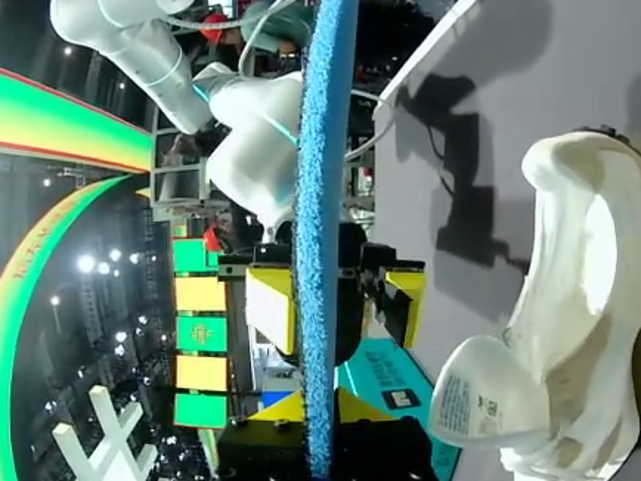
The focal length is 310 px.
Query: Find which of the spot at <158, 278> and the insole at <315, 189> lies farther from the camera.
(1) the spot at <158, 278>
(2) the insole at <315, 189>
Result: 1
Query: Find out if the spot at <511, 214> is farther than 0.2 m from the camera
(1) No
(2) Yes
Result: 2
Query: How far does the camera sit from the spot at <126, 96>?
(1) 3.55 m
(2) 7.28 m
(3) 5.08 m
Result: 3
Query: Which is more close to camera, the spot at <349, 331> or the spot at <114, 204>?
(1) the spot at <114, 204>
(2) the spot at <349, 331>
Result: 2
Query: please estimate depth for the spot at <234, 139>
(1) 0.34 m
(2) 1.48 m
(3) 0.71 m
(4) 3.08 m
Result: 1
